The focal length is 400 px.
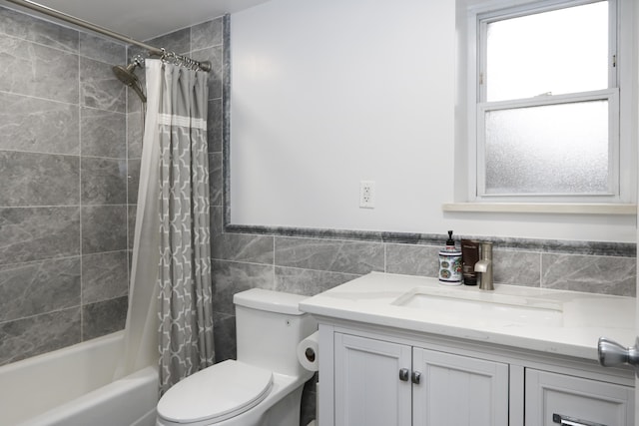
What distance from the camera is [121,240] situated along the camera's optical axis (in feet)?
8.27

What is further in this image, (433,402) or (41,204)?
(41,204)

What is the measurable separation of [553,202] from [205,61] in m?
1.88

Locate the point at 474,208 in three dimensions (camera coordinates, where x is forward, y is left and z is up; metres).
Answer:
(1.54, -0.59, 0.02)

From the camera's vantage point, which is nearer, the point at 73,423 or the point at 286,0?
the point at 73,423

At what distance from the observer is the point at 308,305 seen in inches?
51.0

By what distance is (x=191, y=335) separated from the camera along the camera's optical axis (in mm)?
2023

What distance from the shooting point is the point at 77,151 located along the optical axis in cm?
228

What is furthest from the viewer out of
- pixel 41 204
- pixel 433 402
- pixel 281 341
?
pixel 41 204

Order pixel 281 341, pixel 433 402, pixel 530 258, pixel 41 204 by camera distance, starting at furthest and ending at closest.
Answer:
pixel 41 204, pixel 281 341, pixel 530 258, pixel 433 402

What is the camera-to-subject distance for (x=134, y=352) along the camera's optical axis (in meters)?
1.97

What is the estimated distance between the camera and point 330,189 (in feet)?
6.23

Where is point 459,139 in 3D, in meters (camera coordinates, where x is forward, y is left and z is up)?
(1.66, -0.58, 0.30)

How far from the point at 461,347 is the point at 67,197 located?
216cm

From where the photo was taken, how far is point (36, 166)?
2.10 meters

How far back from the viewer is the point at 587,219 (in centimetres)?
139

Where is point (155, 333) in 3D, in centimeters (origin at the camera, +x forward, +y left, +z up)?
(200, 81, -60)

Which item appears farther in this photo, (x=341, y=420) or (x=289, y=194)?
(x=289, y=194)

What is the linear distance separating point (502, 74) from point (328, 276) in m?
1.15

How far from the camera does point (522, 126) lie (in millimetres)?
1630

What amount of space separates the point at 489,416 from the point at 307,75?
1.58 meters

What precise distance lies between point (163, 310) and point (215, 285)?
39cm

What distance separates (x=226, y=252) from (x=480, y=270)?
135 cm
